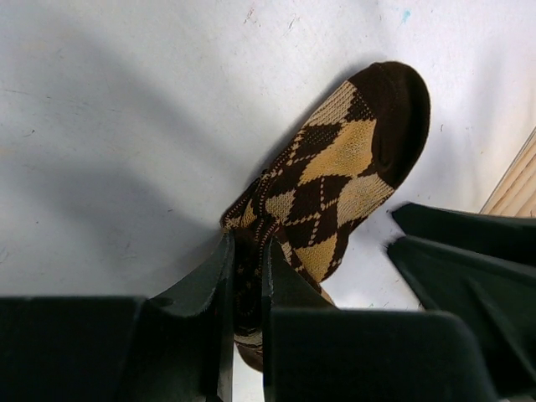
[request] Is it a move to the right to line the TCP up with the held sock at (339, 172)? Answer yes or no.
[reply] Yes.
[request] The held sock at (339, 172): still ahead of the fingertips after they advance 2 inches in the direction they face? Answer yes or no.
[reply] No.
